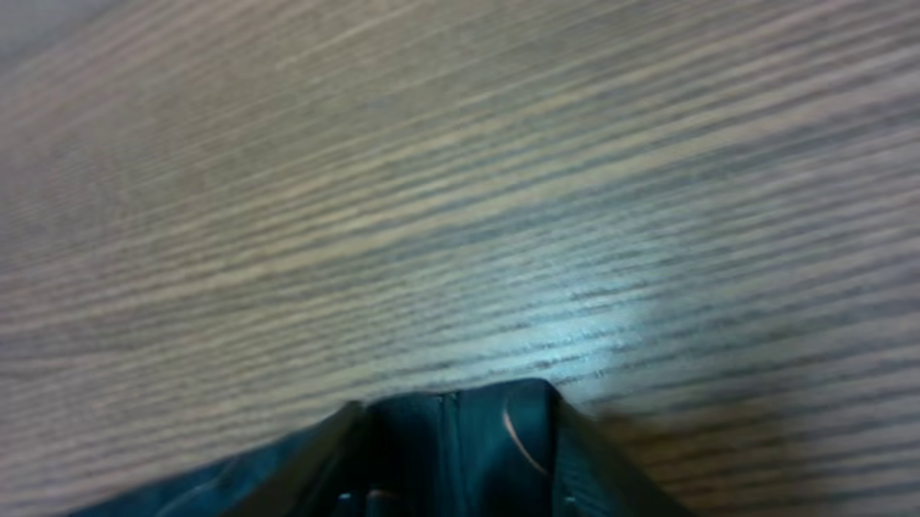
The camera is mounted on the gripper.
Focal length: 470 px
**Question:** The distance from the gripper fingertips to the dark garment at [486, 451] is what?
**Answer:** 11 millimeters

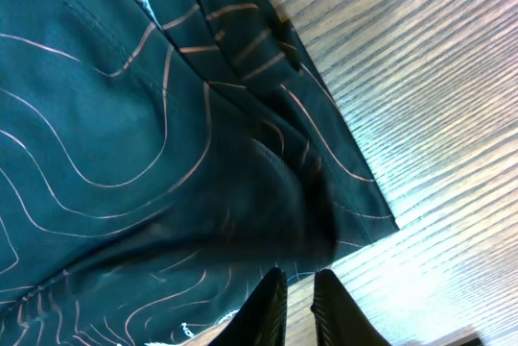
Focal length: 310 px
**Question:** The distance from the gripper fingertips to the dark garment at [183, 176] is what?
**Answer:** 86 millimeters

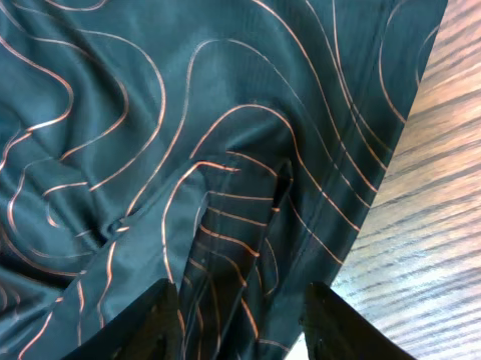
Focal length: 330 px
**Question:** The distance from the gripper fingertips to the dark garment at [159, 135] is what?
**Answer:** 76 millimeters

